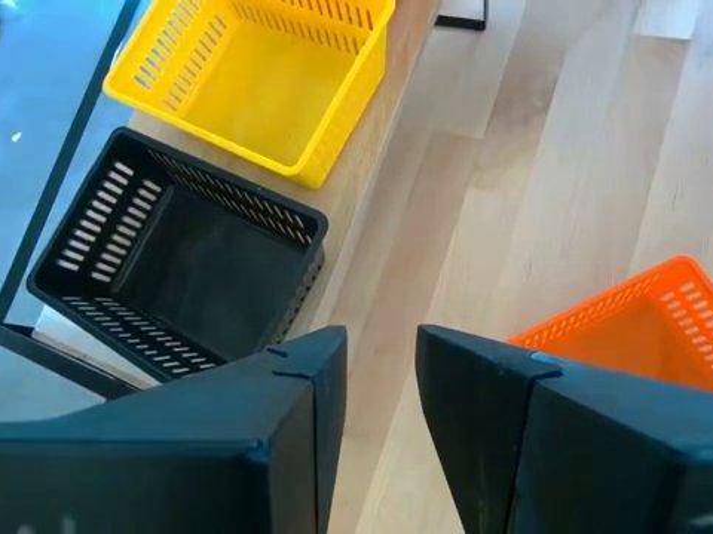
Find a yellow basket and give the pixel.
(x=253, y=74)

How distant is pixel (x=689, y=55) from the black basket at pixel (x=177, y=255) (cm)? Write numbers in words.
Forty-five centimetres.

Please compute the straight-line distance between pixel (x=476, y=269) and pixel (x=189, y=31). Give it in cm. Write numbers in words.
Twenty-nine centimetres.

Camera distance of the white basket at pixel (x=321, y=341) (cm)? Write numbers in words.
Not found.

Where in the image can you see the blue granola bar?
Not in the image.

